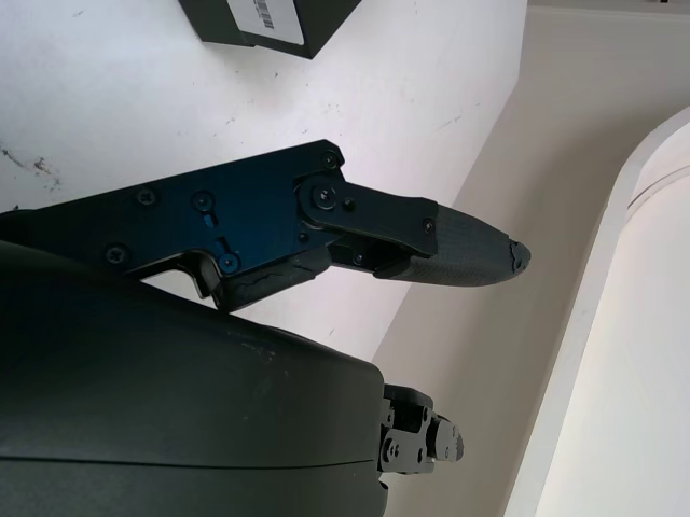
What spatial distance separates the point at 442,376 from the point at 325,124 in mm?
499

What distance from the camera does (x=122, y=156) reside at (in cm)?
21.1

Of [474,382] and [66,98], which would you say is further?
[474,382]

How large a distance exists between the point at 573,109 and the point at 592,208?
223mm

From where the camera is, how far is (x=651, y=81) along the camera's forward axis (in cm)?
82.9

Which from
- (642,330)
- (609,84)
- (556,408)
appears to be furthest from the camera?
(609,84)

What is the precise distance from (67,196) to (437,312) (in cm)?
62.6

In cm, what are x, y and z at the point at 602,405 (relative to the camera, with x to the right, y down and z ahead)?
(38.3, 22.6, 64.8)

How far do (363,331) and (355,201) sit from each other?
0.534m

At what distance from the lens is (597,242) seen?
0.631 meters

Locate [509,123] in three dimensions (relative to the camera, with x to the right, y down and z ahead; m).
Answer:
(0.315, -0.277, 0.857)

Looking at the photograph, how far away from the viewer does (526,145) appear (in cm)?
83.3

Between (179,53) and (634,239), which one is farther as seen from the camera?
(634,239)

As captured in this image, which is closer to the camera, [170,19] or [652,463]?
[170,19]

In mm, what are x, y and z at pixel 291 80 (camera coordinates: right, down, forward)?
(-44, -126, 296)

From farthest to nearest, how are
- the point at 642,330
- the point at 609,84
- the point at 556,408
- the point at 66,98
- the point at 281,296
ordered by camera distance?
the point at 609,84 > the point at 642,330 > the point at 556,408 > the point at 281,296 > the point at 66,98

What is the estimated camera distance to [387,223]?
0.095m

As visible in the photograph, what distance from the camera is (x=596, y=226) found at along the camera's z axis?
2.223 feet

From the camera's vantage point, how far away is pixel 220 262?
7.8cm

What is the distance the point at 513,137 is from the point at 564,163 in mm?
110

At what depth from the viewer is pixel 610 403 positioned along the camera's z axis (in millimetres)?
647

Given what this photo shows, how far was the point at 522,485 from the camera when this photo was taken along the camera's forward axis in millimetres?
522

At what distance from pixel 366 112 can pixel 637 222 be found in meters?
0.607
